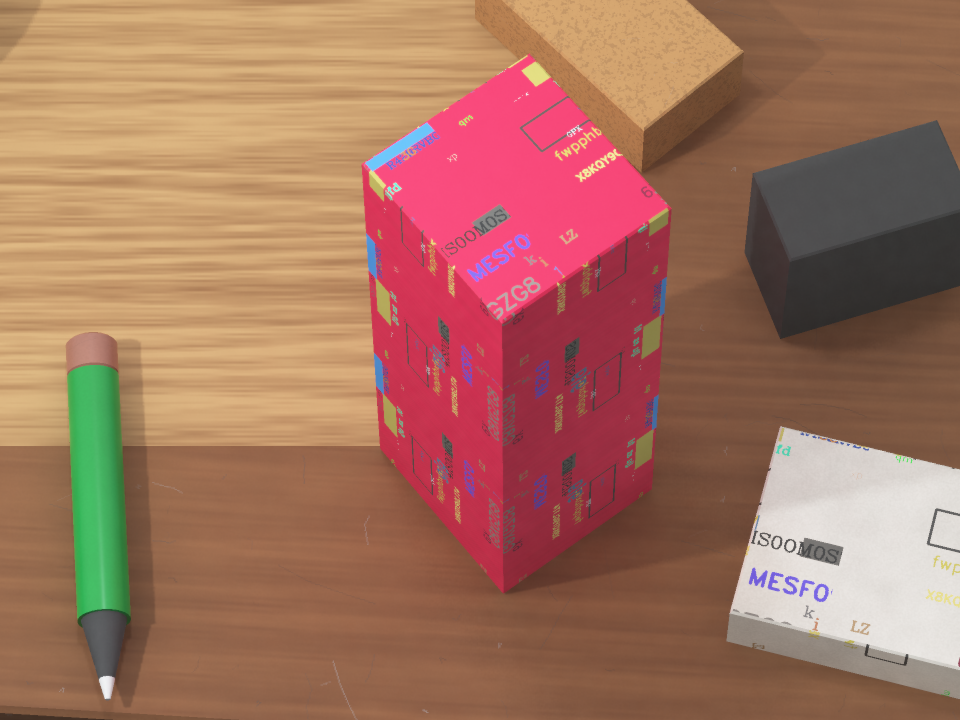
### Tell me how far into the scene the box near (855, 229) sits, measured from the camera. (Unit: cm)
139

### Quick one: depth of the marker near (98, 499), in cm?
139

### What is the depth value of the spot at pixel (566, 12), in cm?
147

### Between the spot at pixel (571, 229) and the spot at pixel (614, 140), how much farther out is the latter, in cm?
24

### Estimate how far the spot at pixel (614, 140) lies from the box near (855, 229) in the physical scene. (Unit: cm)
12

